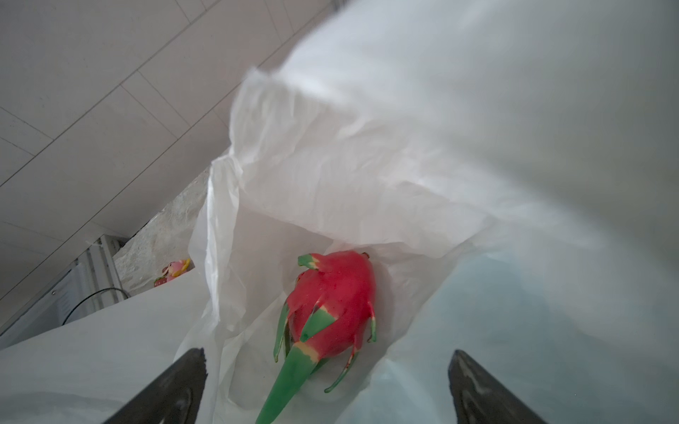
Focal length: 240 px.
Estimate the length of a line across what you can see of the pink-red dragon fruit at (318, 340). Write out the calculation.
Real span ≈ 9.0 cm
Opposite edges: (277, 331), (359, 350)
Apparent span = sqrt((359 - 277)^2 + (350 - 331)^2) = 84 px
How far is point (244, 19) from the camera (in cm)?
50.4
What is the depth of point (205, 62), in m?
0.497
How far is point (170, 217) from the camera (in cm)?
49.8
